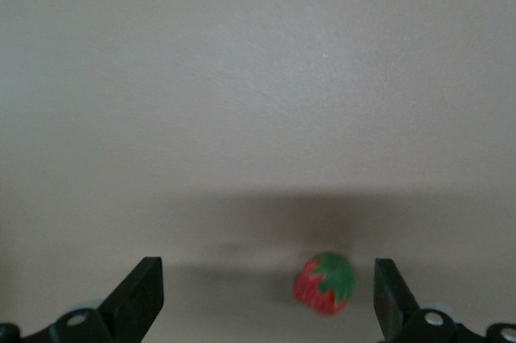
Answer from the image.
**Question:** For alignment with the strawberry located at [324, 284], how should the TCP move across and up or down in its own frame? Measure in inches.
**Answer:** right: 1.1 in / down: 1.0 in

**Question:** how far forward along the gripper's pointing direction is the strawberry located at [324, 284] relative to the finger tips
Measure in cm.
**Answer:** about 3.2 cm

